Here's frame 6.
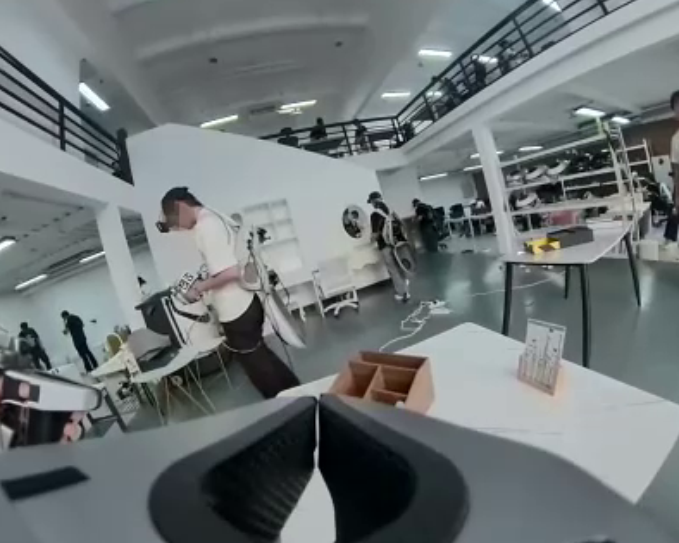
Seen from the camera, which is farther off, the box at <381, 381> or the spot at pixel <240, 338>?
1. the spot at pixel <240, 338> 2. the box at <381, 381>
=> 1.
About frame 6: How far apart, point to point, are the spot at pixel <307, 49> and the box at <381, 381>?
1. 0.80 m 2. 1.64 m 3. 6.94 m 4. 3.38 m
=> 3.
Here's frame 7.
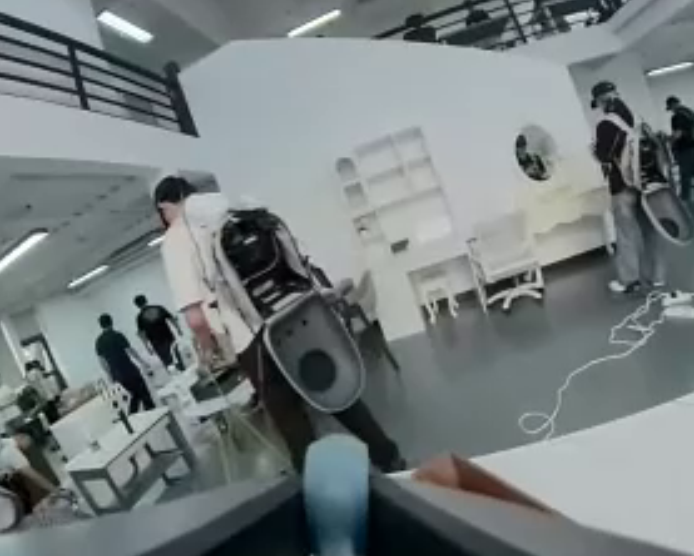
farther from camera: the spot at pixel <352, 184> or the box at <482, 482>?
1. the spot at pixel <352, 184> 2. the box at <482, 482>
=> 1.
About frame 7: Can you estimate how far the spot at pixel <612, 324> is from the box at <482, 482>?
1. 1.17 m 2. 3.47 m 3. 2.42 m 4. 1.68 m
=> 3.
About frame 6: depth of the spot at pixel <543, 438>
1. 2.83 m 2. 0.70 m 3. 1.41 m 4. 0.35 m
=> 4.
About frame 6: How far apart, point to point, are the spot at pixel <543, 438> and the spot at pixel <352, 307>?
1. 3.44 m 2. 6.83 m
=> 1.
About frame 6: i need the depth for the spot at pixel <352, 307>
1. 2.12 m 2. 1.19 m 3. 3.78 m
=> 3.
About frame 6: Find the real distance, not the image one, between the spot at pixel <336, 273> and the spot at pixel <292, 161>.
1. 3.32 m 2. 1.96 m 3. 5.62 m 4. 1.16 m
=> 2.
